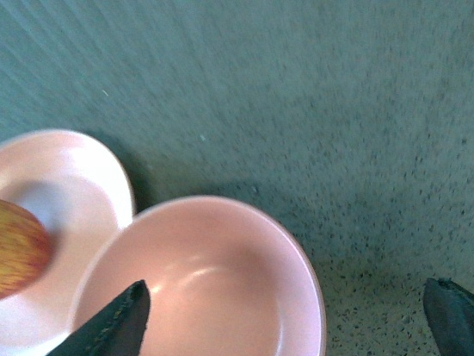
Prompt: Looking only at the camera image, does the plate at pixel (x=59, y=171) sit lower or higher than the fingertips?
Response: higher

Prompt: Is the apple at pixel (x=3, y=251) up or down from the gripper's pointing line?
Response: down

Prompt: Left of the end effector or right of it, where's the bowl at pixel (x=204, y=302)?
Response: left

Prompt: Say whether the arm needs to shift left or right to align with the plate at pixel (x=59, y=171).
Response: left

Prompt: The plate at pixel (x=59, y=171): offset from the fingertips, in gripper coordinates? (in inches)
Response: left: 6.9 in, down: 2.0 in, forward: 7.9 in

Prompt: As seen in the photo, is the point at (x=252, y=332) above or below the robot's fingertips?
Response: below

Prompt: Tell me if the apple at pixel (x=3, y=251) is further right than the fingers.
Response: no

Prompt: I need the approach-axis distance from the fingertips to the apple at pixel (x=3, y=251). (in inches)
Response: 4.0 in

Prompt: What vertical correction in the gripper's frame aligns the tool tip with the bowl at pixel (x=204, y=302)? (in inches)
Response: down: 3.8 in

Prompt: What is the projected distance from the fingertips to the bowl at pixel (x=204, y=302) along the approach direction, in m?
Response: 0.092 m

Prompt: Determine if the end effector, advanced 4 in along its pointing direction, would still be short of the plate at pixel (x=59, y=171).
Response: yes

